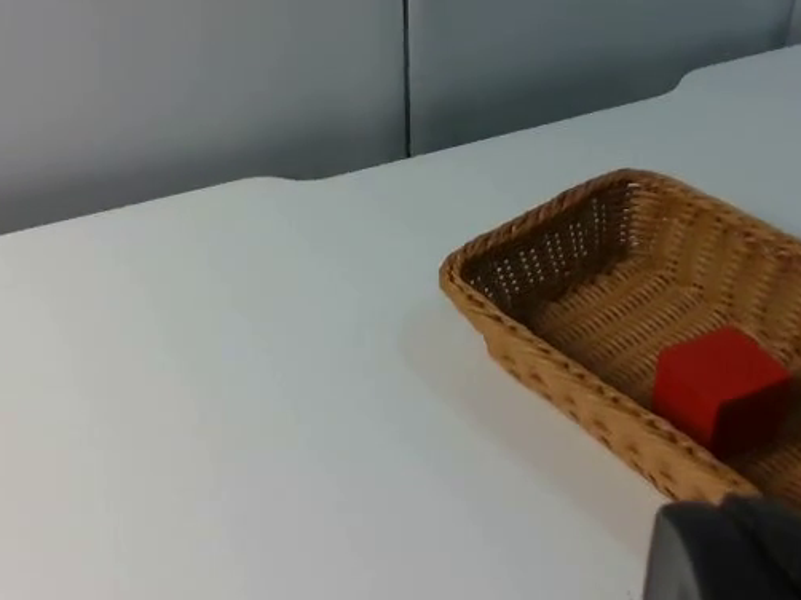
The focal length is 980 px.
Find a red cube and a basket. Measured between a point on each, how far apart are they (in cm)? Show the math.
Red cube: pixel (720, 386), depth: about 52.6 cm
Basket: pixel (634, 262), depth: about 69.9 cm
Difference across the image: about 7.1 cm
Depth difference = 69.9 - 52.6 = 17.3 cm
Total distance = sqrt(difference across the image^2 + depth difference^2) = sqrt(7.1^2 + 17.3^2) = 18.7 cm
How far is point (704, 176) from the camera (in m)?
0.80
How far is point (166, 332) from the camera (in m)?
0.69
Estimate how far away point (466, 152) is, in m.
0.85
